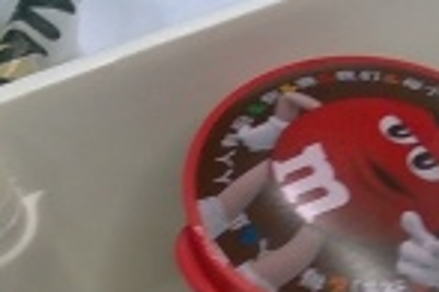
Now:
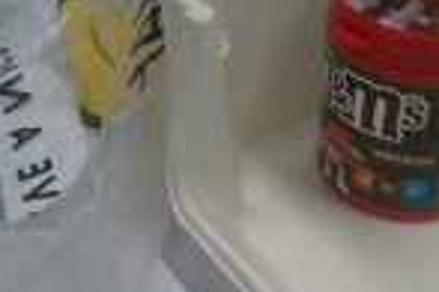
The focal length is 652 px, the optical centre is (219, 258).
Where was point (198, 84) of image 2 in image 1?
out of view
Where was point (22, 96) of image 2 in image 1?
out of view
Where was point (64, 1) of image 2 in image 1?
out of view
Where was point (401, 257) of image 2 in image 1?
out of view
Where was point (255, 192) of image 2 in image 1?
out of view
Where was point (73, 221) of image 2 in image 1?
out of view
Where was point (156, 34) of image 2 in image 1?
out of view
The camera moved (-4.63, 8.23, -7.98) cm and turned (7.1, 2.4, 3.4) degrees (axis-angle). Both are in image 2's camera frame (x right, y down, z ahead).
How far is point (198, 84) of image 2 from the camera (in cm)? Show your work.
Match in image 1: out of view, so can't triangulate
Estimated depth ≈ 19.0 cm
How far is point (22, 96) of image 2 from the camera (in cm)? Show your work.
Match in image 1: out of view, so can't triangulate
Estimated depth ≈ 28.4 cm
